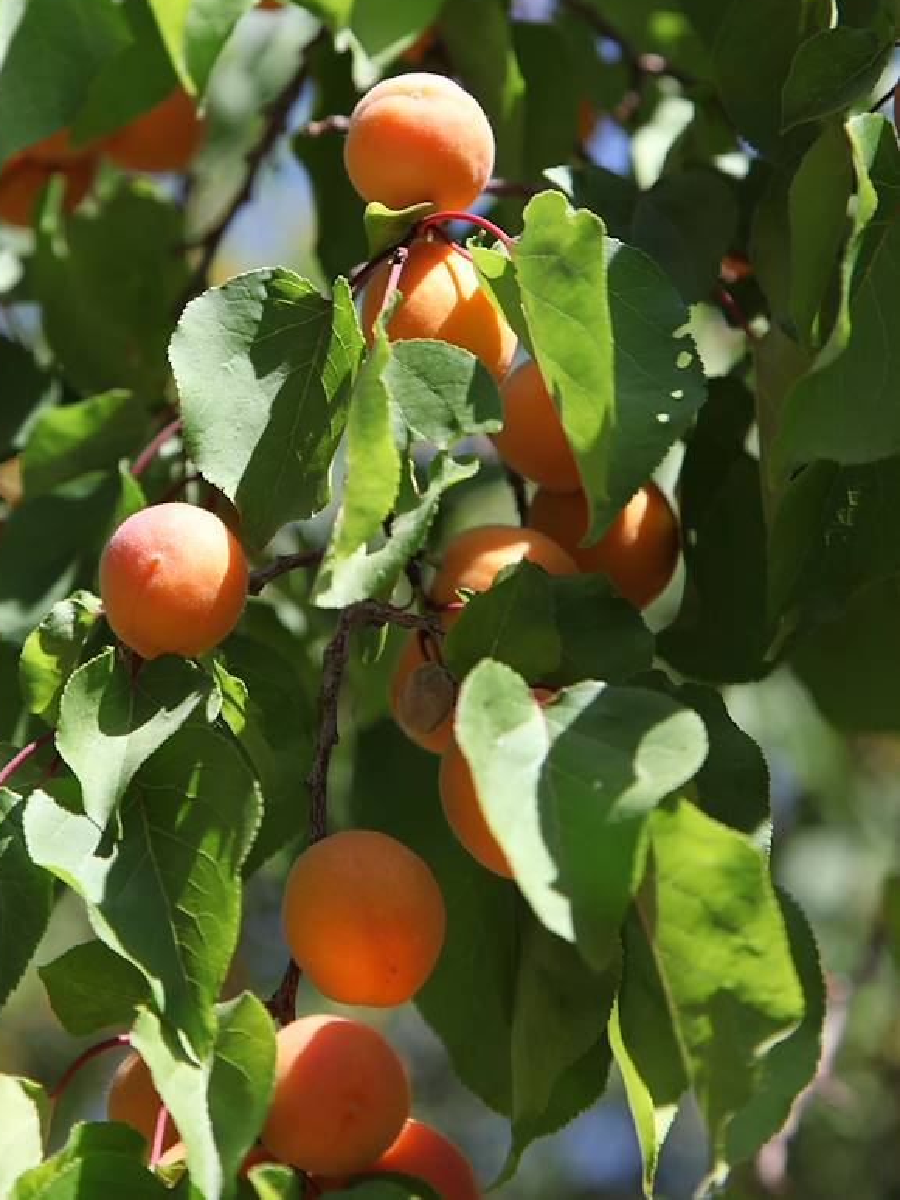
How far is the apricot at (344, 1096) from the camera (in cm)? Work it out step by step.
Endpoints: (334, 1015), (334, 1179)
Actual size ≈ 3.7 cm
Apparent size = 1179 - 1015 = 164 px
Focal length ≈ 6690 px
Depth = focal length × actual size / apparent size = 6690 × 3.7 / 164 = 150.9 cm
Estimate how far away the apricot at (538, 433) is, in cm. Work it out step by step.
Endpoints: (525, 360), (572, 492)
Actual size ≈ 3.3 cm
Apparent size = √((572 - 525)² + (492 - 360)²) = 140 px
Depth = focal length × actual size / apparent size = 6690 × 3.3 / 140 = 157.7 cm
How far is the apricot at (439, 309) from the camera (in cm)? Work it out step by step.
Endpoints: (364, 293), (517, 339)
Actual size ≈ 3.7 cm
Apparent size = √((517 - 364)² + (339 - 293)²) = 160 px
Depth = focal length × actual size / apparent size = 6690 × 3.7 / 160 = 154.7 cm
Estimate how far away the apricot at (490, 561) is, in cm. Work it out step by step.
Endpoints: (432, 597), (570, 555)
Actual size ≈ 3.4 cm
Apparent size = √((570 - 432)² + (597 - 555)²) = 144 px
Depth = focal length × actual size / apparent size = 6690 × 3.4 / 144 = 158.0 cm
